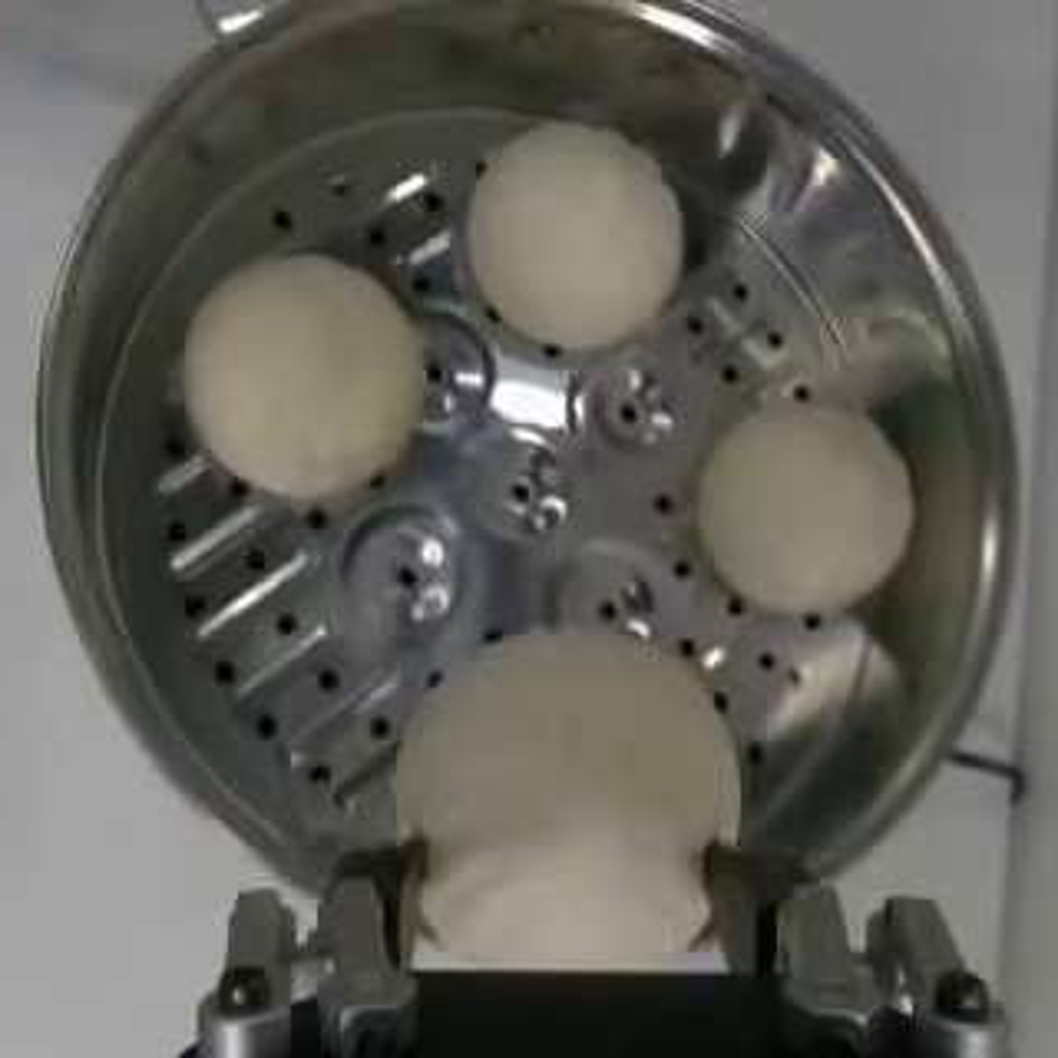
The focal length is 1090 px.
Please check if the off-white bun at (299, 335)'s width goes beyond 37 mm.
Yep.
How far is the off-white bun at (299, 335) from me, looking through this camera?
The off-white bun at (299, 335) is at a depth of 33.1 cm.
